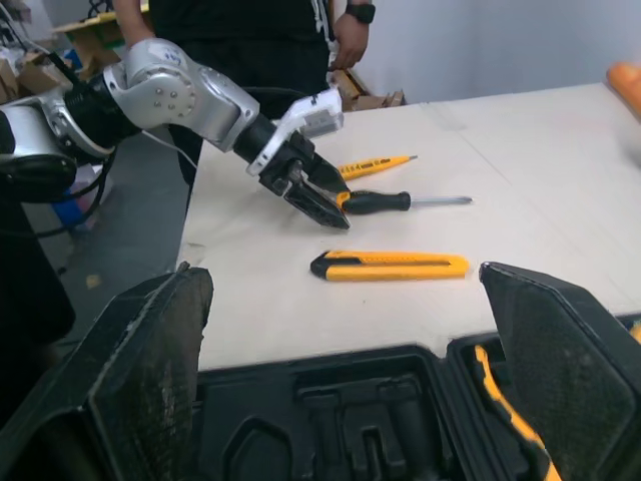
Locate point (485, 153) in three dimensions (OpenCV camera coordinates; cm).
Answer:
(21.7, -11.6, 52.0)

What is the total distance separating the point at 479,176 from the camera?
47.4 cm

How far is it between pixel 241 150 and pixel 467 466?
321 mm

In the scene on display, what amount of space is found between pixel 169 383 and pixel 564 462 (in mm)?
72

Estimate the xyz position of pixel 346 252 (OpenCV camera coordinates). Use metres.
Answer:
(0.023, 0.010, 0.369)

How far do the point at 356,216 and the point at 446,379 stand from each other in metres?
0.215

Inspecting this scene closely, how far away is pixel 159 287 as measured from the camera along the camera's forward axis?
0.251ft

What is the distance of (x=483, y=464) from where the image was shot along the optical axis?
0.207m

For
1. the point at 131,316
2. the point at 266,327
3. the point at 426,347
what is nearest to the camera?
the point at 131,316

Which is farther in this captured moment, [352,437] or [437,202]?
[437,202]

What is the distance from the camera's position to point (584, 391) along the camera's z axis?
0.064 metres

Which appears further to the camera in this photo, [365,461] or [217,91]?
[217,91]

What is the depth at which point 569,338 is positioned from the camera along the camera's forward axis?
67 millimetres

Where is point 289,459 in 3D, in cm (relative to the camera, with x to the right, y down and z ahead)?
(-1.9, 12.8, 22.9)

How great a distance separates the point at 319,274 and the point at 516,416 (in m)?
0.189

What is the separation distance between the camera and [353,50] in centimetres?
84.1

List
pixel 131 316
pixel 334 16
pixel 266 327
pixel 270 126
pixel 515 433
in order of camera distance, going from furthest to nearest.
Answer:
pixel 334 16, pixel 270 126, pixel 266 327, pixel 515 433, pixel 131 316

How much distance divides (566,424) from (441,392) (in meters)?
0.186

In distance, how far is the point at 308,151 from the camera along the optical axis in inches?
15.78

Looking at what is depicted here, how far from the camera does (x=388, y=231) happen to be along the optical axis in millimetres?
402

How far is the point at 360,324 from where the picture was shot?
31.4 cm

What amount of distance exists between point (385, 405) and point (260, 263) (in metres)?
0.185

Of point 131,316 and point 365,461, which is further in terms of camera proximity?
point 365,461
